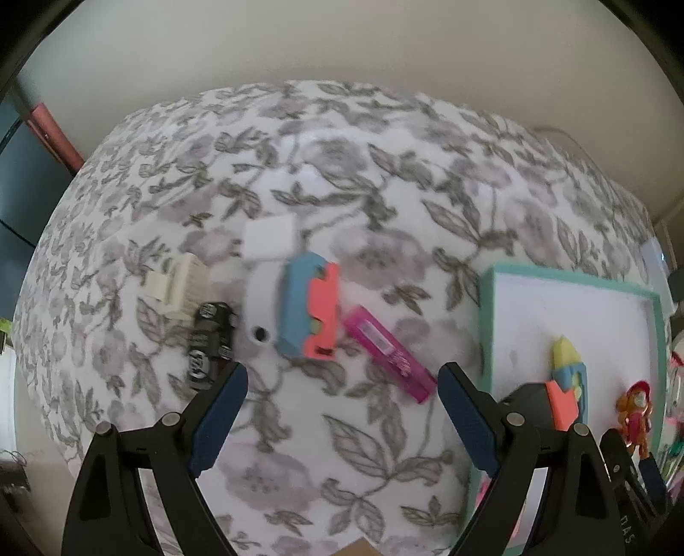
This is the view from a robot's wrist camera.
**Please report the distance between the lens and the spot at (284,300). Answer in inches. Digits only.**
6.3

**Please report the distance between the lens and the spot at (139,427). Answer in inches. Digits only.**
6.6

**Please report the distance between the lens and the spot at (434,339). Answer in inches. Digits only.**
7.1

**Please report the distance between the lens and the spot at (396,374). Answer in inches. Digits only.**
6.6

